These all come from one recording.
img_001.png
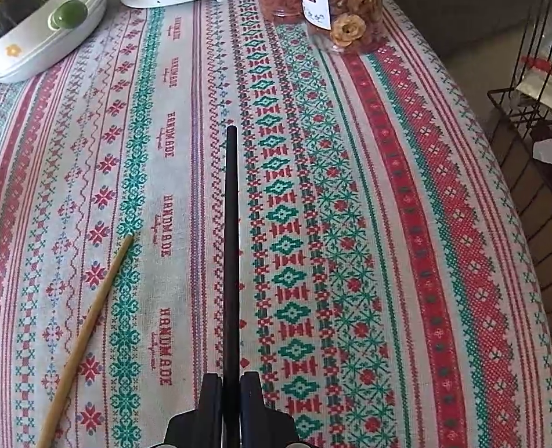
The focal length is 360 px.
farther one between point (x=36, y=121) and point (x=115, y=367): point (x=36, y=121)
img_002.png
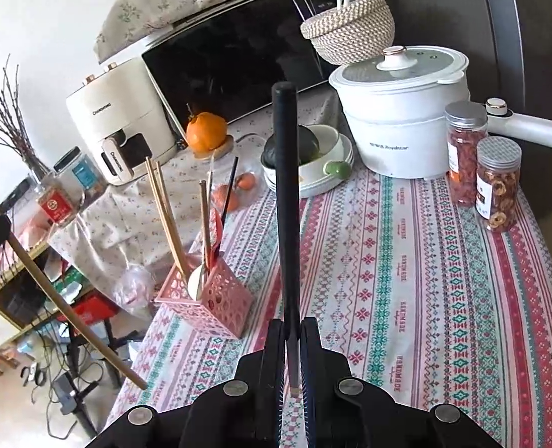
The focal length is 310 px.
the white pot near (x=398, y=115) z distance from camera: 40 cm
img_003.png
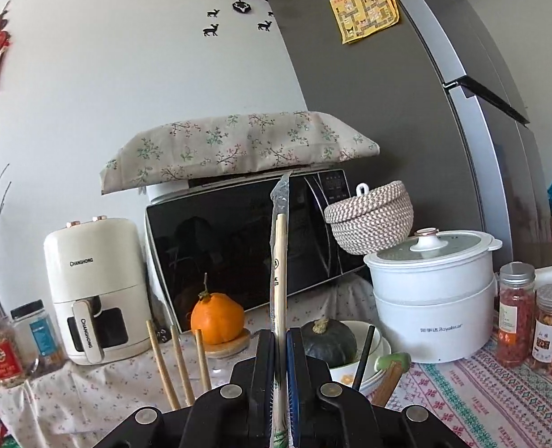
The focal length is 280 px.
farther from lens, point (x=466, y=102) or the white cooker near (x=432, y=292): point (x=466, y=102)
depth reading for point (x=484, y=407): 21 cm
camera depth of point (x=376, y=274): 41 cm
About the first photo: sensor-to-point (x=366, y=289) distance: 17 cm
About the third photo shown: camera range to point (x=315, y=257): 59 cm
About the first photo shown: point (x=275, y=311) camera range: 17 cm
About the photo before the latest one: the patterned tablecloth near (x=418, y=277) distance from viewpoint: 35 cm
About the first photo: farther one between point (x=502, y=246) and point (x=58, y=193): point (x=58, y=193)
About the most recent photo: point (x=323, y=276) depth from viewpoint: 60 cm
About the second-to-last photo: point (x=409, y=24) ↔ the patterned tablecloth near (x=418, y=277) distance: 66 cm
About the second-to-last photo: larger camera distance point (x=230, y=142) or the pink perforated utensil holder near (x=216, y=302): point (x=230, y=142)
